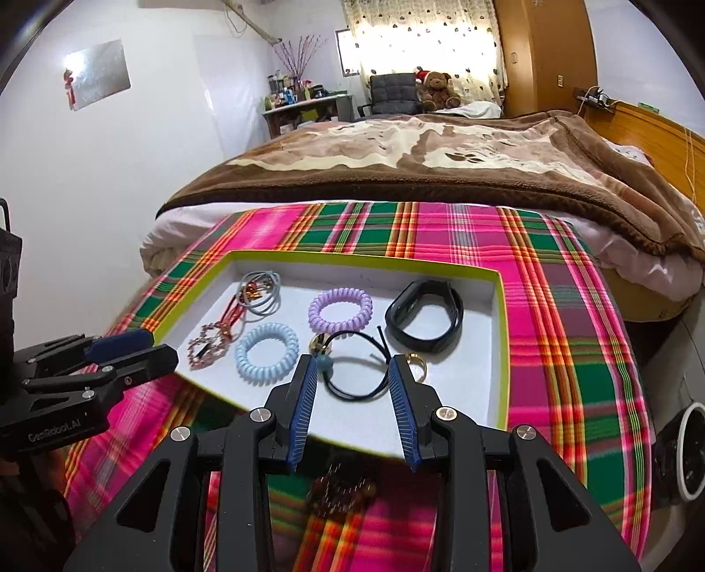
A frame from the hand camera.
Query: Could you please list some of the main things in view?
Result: Bed, cloth-covered surface, tray, bracelets, teddy bear, chair, curtain, gripper
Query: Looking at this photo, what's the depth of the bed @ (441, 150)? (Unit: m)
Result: about 0.807 meters
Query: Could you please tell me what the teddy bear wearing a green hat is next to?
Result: The teddy bear's hat is actually red, and the bear is next to a dark chair.
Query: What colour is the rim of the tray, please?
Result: Yellow-green
